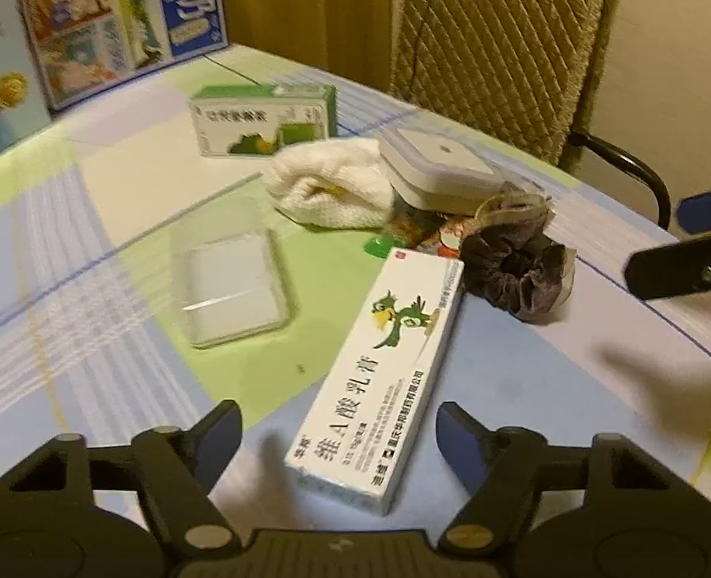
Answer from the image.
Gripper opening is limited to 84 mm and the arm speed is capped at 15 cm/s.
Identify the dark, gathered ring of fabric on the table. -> It is a hair scrunchie.
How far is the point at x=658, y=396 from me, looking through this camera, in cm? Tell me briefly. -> Maybe 19.1 centimeters.
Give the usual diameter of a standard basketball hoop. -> About 46 cm (18 inches)
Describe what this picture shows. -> A black gripper reaches over a table with a checked cloth holding a long white medicine box, a clear plastic case, a crumpled white cloth, a dark scrunchie and a few other small items.
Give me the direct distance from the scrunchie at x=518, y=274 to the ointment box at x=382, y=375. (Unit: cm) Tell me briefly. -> Best guess: 9.8 centimeters.
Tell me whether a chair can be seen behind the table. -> Yes, there is one.
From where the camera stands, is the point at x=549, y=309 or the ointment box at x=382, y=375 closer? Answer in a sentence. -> The ointment box at x=382, y=375 is closest.
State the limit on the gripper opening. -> 84 mm
